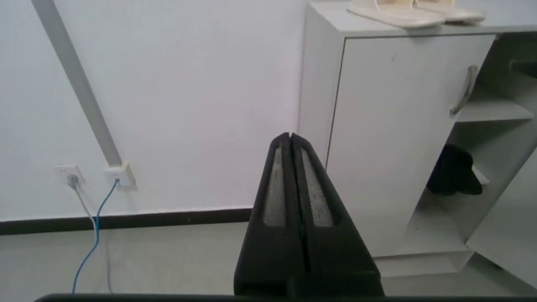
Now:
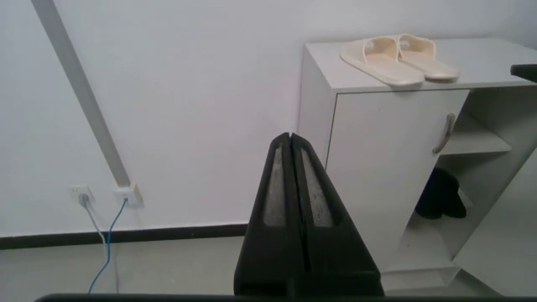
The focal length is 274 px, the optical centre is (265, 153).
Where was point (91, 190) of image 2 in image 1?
[80, 170]
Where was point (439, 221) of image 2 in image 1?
[452, 199]
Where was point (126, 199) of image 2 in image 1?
[117, 180]
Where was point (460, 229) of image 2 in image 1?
[474, 209]
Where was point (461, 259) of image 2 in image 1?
[475, 243]
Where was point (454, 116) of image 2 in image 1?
[476, 68]
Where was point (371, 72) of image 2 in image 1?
[383, 18]
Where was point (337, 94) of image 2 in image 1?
[346, 39]
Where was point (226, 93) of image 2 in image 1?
[223, 60]
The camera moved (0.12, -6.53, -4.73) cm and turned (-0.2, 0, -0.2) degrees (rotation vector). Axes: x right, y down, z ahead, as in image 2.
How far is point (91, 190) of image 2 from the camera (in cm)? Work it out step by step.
Same point in image 1: (80, 170)
Lens distortion: small
With the camera's turn undone = (80, 170) rotated by (0.2, 0, 0.2) degrees = (80, 168)
Shift in y = 168 − 190 = -22 px
Pixels from centre = 168 − 153 = 15 px
Depth = (focal length × move down − pixels from centre × move ahead) ÷ shift = (274 × (-6.53) − 15 × (-4.73)) ÷ (-22) = (-1789.22 − (-70.95)) ÷ (-22) = -1718.27 ÷ (-22) = 78.1 cm
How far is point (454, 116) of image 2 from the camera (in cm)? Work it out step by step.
Same point in image 1: (476, 68)
Lens distortion: small
With the camera's turn undone = (476, 68) rotated by (0.2, 0, 0.2) degrees = (477, 68)
Shift in y = 68 − 116 = -48 px
Pixels from centre = 68 − 153 = -85 px
Depth = (focal length × move down − pixels from centre × move ahead) ÷ shift = (274 × (-6.53) − (-85) × (-4.73)) ÷ (-48) = (-1789.22 − 402.05) ÷ (-48) = -2191.27 ÷ (-48) = 45.7 cm
